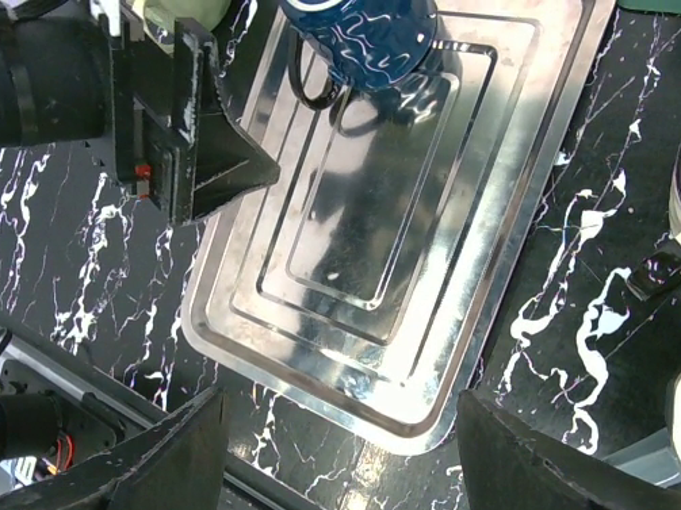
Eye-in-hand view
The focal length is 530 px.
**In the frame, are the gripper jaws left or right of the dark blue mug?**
left

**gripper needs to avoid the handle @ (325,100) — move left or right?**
right

